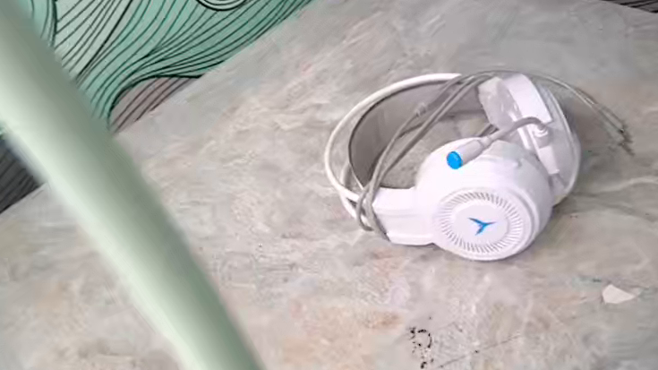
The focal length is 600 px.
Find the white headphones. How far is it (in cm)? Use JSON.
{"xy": [491, 183], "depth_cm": 41.2}
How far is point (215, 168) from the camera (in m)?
0.643
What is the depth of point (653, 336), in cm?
39.5
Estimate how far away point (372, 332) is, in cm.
45.0
